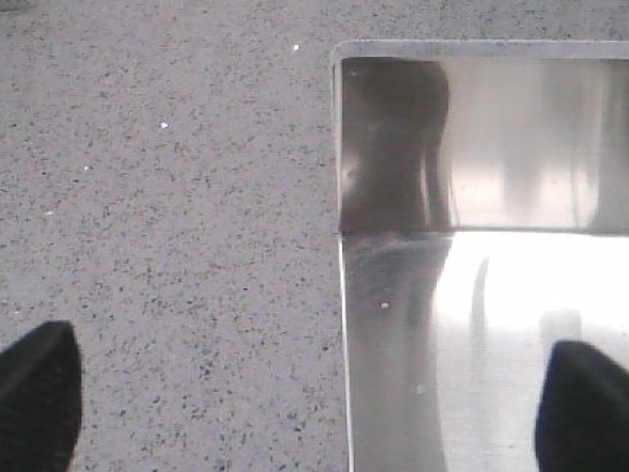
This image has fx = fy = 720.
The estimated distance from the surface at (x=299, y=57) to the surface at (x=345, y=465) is 26.1 centimeters.
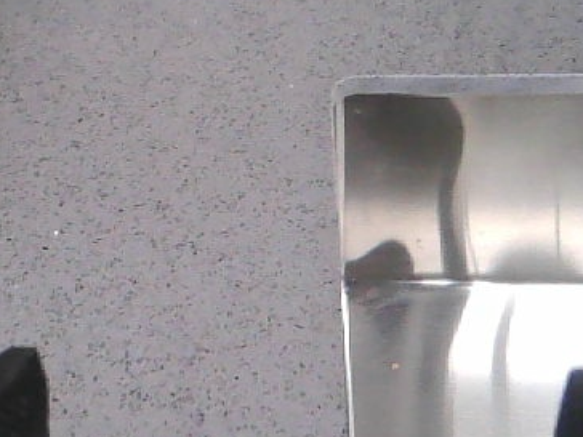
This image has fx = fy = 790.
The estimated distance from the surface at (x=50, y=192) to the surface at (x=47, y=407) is 30.8 centimeters.
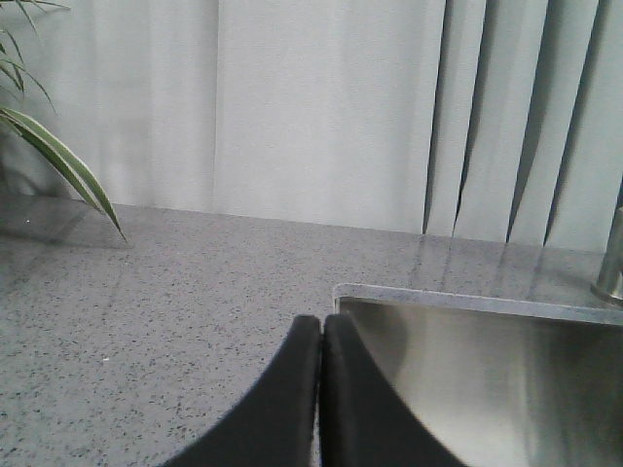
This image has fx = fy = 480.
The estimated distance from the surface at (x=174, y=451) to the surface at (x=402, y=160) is 44.1 centimeters.
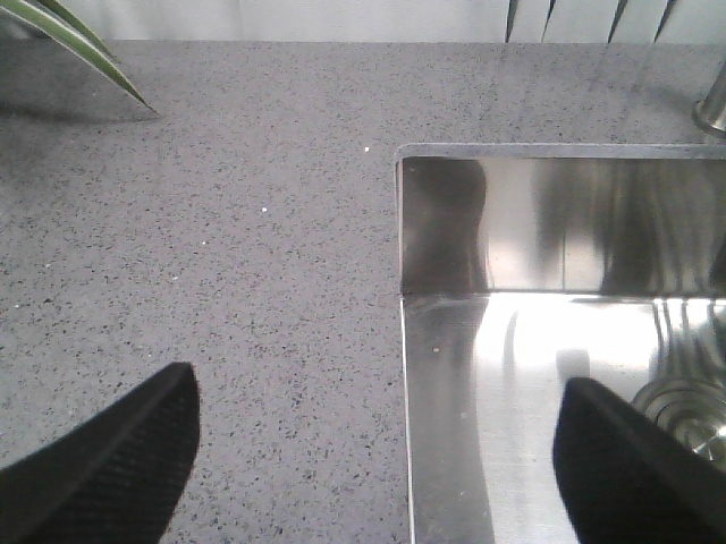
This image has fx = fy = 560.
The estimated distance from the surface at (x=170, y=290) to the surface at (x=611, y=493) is 32.7 centimeters.
